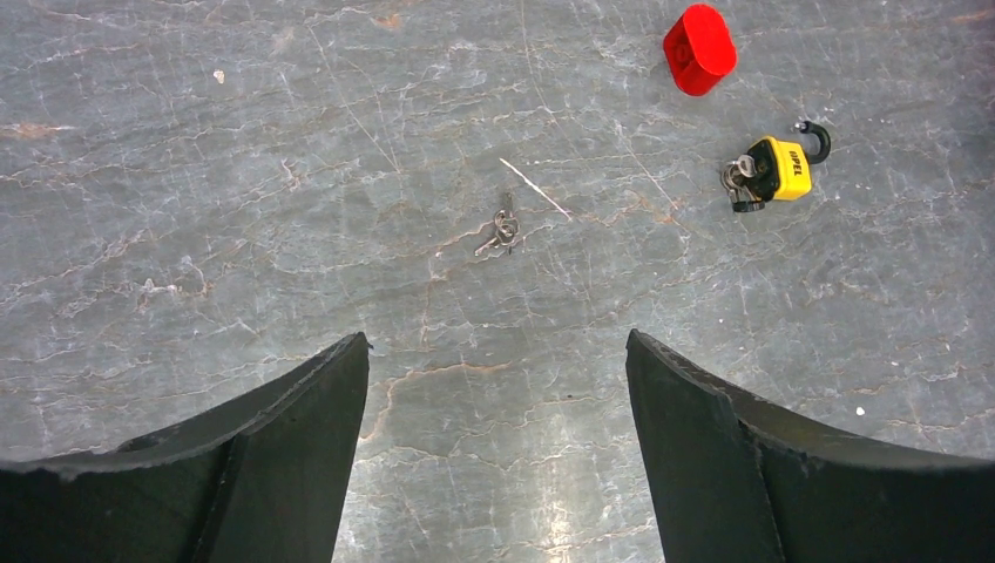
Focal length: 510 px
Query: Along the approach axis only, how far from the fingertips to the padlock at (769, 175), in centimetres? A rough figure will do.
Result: That'd be 23 cm.
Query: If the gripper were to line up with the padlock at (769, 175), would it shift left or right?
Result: That's right.
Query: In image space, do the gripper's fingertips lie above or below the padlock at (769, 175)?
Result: The gripper's fingertips appear below the padlock at (769, 175) in the camera image.
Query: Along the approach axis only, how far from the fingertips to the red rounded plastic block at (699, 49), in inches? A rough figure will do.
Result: 12 in forward.
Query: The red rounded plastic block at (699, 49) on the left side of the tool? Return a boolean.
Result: False
